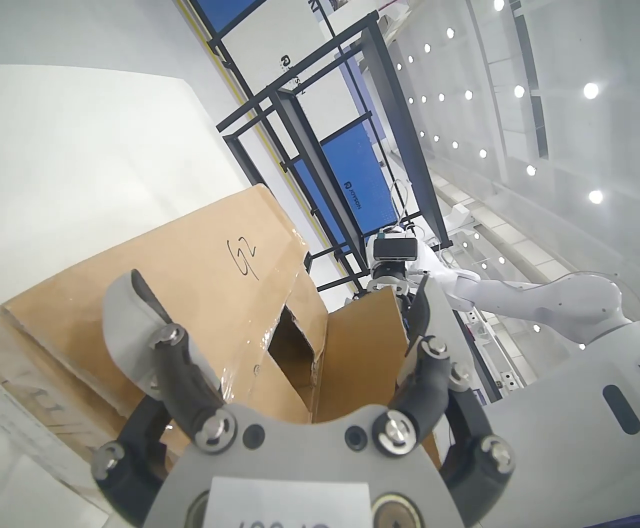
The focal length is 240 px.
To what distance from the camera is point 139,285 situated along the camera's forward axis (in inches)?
3.58

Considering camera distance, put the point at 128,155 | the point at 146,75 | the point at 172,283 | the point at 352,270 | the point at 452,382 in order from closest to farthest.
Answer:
the point at 452,382 < the point at 172,283 < the point at 128,155 < the point at 146,75 < the point at 352,270

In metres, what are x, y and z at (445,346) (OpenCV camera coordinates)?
(0.048, 0.027, 0.081)

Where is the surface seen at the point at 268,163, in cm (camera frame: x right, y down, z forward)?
(-43.0, -119.7, 271.8)

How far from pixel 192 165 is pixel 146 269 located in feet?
1.431

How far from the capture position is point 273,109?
3.456ft

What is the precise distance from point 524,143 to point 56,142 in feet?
19.577

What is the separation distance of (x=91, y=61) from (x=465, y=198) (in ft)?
21.321

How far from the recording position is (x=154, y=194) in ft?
1.225

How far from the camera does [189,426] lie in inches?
2.52

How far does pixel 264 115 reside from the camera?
1081 millimetres

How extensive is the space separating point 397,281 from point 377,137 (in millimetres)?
2839

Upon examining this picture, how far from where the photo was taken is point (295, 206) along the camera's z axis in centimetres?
298.4

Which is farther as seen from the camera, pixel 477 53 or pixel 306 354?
pixel 477 53

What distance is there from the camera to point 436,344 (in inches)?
3.17

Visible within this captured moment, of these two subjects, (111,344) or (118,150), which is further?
(118,150)

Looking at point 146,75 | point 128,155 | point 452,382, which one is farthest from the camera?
point 146,75

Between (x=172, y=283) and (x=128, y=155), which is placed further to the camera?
(x=128, y=155)

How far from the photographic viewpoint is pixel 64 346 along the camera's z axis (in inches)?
3.69

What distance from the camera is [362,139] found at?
2709 mm

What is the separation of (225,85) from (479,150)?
509.6cm

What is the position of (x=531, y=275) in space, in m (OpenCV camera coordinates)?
(4.220, 0.135, 4.261)

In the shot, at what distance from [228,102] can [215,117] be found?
0.440 meters
